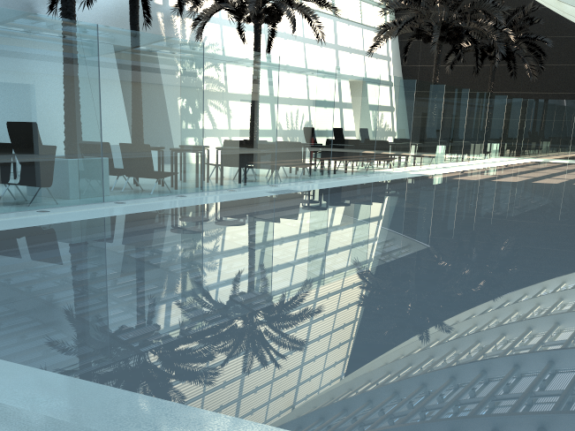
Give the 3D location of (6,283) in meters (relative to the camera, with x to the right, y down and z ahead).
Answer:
(-2.41, 0.57, 6.57)

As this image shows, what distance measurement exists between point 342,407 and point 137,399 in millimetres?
1057

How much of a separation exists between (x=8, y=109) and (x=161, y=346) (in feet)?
23.6

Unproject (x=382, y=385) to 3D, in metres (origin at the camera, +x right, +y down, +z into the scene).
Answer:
(0.54, 0.94, 4.24)

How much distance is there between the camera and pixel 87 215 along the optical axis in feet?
37.3

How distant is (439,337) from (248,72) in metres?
11.8

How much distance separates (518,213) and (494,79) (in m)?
28.0

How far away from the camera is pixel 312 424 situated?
3612mm

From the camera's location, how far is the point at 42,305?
229 inches

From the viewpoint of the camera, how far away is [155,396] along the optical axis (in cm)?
390

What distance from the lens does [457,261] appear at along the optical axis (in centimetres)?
850

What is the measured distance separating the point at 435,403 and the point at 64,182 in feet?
29.9

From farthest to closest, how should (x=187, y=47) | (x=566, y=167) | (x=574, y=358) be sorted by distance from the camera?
(x=566, y=167) > (x=187, y=47) > (x=574, y=358)

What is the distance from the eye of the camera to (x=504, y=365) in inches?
186

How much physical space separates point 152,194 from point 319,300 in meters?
8.03

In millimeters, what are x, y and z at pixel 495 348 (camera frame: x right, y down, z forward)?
(1386, 873, 5098)

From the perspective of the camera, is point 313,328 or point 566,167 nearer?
point 313,328

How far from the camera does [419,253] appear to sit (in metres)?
8.96

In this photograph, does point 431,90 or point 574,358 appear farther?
point 431,90

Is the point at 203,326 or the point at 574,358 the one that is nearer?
the point at 574,358

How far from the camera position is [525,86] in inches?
1564

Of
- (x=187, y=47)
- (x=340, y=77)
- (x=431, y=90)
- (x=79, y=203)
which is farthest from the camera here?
(x=431, y=90)

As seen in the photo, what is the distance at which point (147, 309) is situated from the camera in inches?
229
